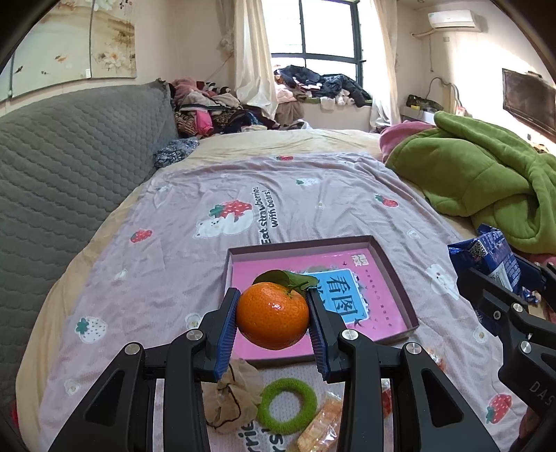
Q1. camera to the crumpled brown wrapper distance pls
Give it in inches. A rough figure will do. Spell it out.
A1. Eight inches.

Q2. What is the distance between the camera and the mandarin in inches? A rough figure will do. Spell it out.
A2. Four inches.

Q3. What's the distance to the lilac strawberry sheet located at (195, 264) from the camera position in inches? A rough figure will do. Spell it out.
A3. Seventeen inches.

